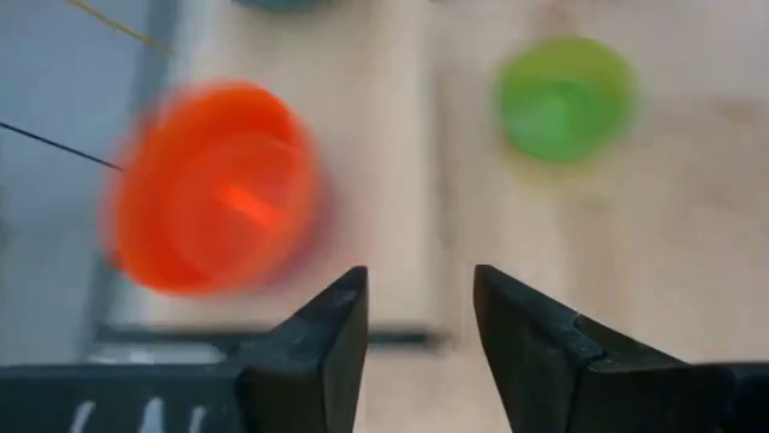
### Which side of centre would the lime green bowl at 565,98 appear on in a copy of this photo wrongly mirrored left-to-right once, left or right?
left

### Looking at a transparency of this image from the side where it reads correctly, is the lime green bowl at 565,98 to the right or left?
right

